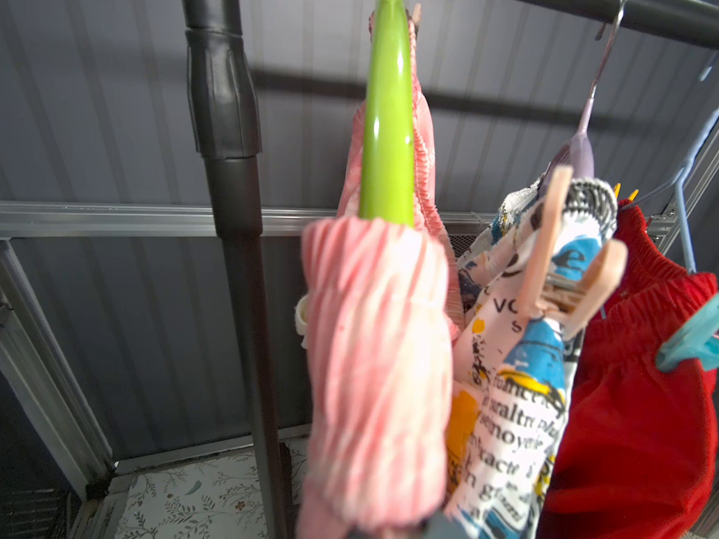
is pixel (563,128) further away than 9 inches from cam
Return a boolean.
True

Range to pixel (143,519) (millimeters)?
513 millimeters from the camera.

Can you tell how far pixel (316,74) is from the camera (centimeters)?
It's 37.3 centimeters away.

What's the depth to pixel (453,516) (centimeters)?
About 6.8 centimeters.

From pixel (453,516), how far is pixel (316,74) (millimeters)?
Best guess: 419 millimeters.

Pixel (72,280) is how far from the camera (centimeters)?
About 42.4 centimeters from the camera.

